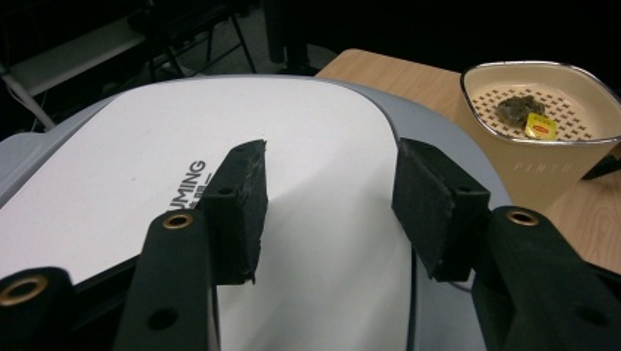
Compare the depth of the point at 422,126 and the yellow tag at pixel 541,127; which is closer to the camera? Format: JSON

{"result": "point at 422,126"}

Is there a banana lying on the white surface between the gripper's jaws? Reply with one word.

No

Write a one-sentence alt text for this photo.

A black two-jaw gripper hovers over a white board with a grey border, with a cream-coloured container on a wooden surface to the right.

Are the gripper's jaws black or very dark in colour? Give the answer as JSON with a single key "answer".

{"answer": "yes"}

Does the point at 299,68 appear closer to the camera than the point at 475,167 in this picture? Format: JSON

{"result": false}

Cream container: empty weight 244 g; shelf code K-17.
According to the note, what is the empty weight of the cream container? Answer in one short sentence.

The cream container's empty weight is 244 g.

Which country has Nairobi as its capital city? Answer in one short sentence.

Nairobi is the capital of Kenya.

